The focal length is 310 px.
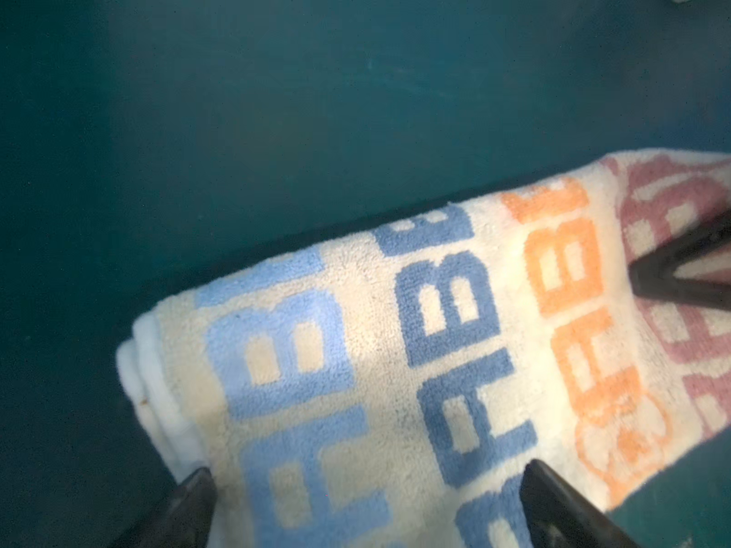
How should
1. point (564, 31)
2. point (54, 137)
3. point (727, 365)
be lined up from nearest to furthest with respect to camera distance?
point (54, 137) → point (727, 365) → point (564, 31)

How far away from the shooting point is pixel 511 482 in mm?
106

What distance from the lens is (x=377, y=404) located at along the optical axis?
99 mm

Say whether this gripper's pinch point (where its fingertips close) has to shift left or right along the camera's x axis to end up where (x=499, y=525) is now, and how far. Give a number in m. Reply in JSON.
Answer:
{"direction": "right", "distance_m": 0.048}

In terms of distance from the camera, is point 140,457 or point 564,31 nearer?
point 140,457

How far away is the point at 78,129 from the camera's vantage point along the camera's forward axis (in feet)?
0.37

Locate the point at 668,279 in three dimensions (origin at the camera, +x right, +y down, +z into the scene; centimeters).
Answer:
(13.2, 0.3, 13.3)

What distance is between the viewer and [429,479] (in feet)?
0.32

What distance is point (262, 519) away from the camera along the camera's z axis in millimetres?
86

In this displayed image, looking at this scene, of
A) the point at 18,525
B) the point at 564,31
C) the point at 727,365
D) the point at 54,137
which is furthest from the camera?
the point at 564,31

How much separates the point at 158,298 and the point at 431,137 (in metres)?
0.13

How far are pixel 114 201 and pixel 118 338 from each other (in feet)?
0.15

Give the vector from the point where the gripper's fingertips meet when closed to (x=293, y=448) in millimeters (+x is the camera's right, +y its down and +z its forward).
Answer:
(-21, -8, 1)

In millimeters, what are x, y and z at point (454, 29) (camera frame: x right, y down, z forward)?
(47, -119, 172)

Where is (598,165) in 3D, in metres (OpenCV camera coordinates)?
(0.113, -0.049, 0.153)

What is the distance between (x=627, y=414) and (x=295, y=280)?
15.1cm

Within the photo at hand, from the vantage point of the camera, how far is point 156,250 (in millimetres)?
109

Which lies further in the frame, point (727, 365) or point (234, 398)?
point (727, 365)

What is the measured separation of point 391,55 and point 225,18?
0.241 ft

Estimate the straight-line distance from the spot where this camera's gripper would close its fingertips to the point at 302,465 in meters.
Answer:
0.02

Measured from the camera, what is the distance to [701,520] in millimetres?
143

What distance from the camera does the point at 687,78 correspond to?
0.725 ft

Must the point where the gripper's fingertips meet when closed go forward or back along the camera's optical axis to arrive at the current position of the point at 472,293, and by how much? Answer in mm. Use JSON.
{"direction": "forward", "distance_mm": 24}

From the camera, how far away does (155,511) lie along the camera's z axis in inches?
2.75

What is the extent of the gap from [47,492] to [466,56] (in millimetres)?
237

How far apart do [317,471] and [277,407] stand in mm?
23

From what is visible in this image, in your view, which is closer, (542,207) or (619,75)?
(542,207)
